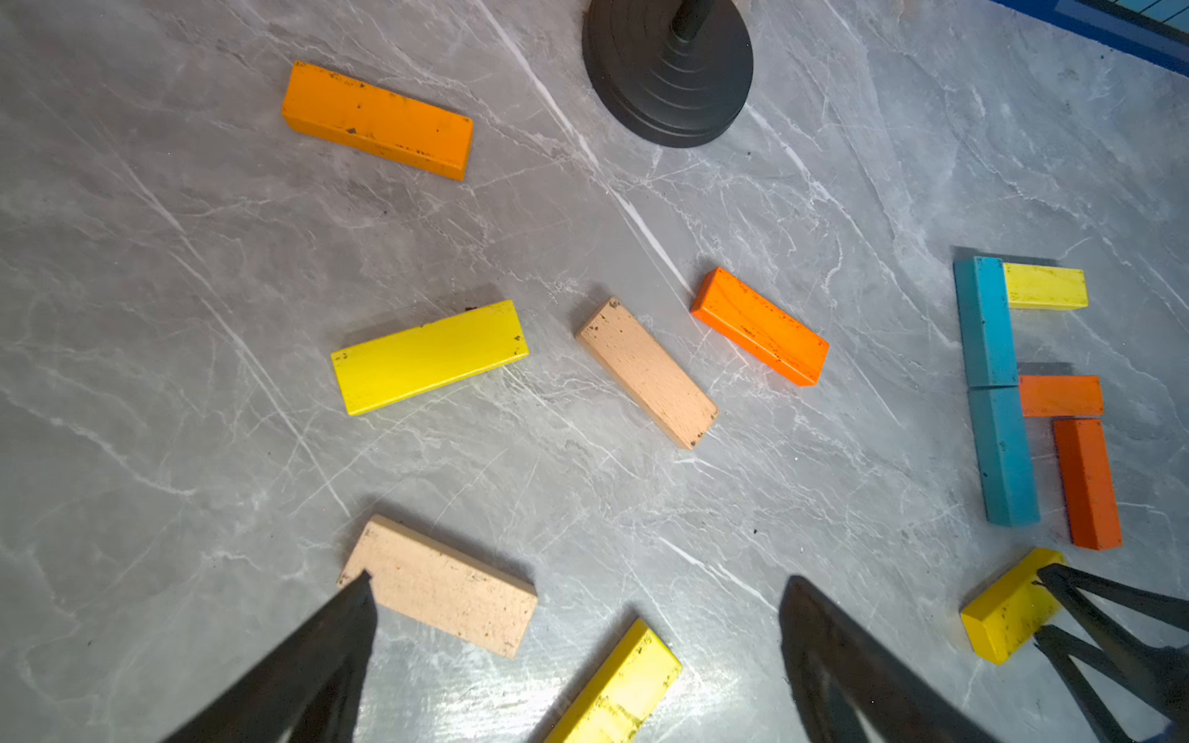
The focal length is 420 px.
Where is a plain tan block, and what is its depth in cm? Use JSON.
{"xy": [431, 584], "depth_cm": 19.4}
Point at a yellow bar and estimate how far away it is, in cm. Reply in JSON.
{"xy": [402, 364], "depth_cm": 20.1}
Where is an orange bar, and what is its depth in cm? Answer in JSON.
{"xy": [728, 305], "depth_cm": 25.0}
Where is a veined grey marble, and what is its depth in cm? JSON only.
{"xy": [217, 246], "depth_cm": 20.0}
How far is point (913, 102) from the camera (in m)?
0.329
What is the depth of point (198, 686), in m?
0.180
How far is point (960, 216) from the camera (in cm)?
32.9
